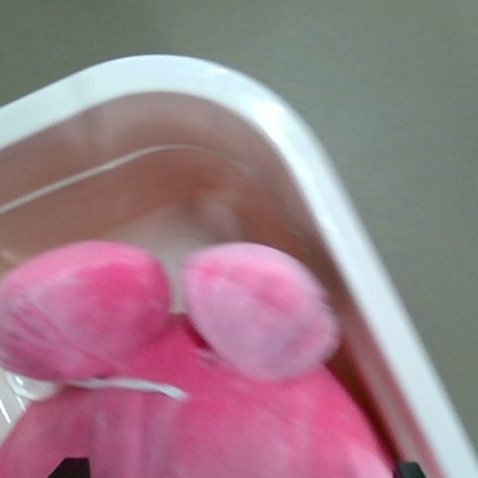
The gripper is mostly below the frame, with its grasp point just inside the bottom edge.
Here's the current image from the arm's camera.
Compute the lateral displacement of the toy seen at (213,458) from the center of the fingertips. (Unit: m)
left: 0.012 m
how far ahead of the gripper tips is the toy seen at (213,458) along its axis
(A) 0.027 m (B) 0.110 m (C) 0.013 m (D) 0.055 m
C
